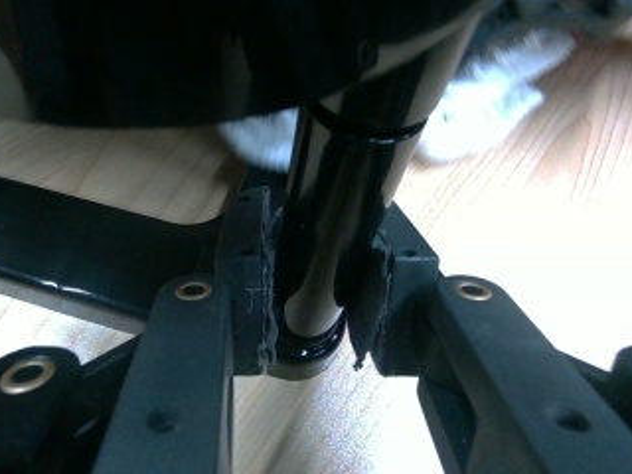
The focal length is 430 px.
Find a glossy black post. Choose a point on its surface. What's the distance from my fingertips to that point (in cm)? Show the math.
Where the fingertips would meet: at (318, 244), depth ≈ 11.2 cm
Glossy black post: at (360, 129), depth ≈ 6.1 cm
Ahead = object depth − fingertip depth = 6.1 − 11.2 = -5.1 cm
Right of the fingertips ≈ 0.2 cm
Down from the fingertips ≈ -1.7 cm
Total distance = √(ahead² + right² + down²) = √((-5.1)² + 0.2² + (-1.7)²) = 5.4 cm
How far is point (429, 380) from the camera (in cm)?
7.6
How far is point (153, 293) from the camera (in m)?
0.10
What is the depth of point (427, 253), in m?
0.08
